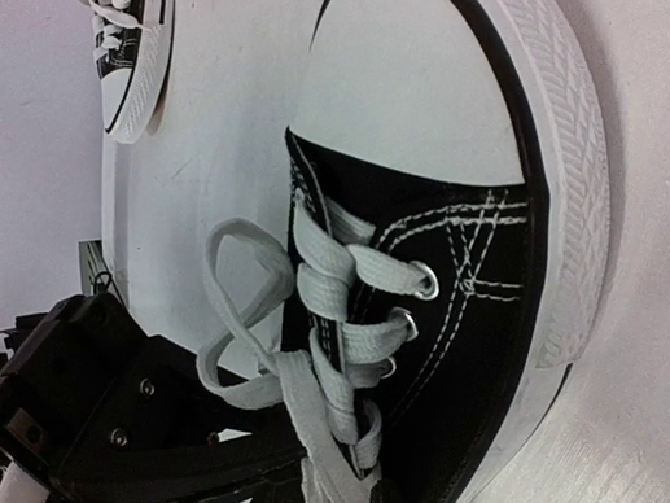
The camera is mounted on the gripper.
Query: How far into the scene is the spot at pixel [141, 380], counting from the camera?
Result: 5.4 in
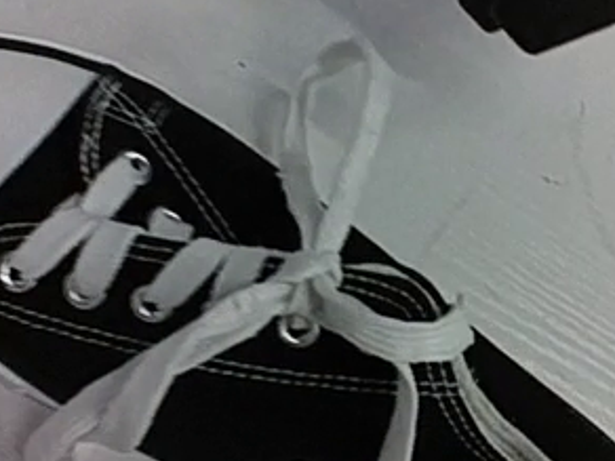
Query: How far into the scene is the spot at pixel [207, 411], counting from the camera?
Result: 6.5 in
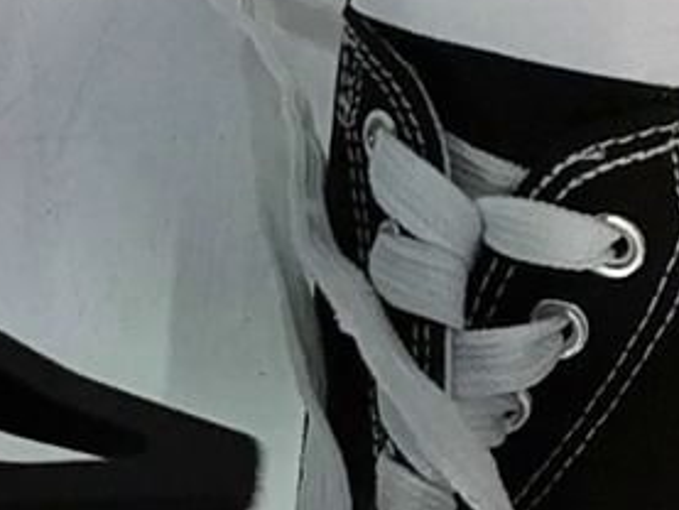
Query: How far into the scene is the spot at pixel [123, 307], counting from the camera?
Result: 9.6 in
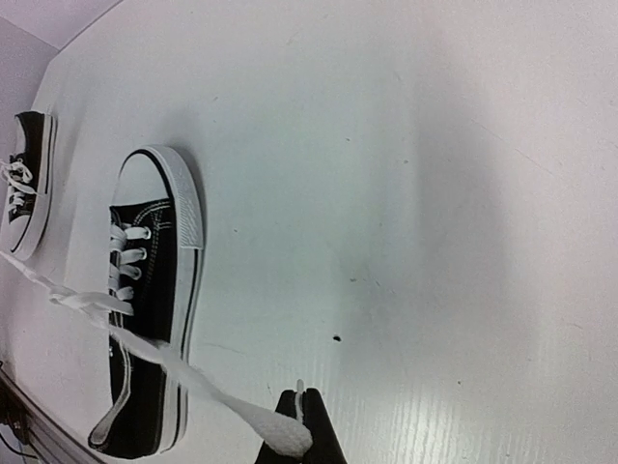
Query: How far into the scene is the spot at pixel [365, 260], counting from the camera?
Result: 7.6 in
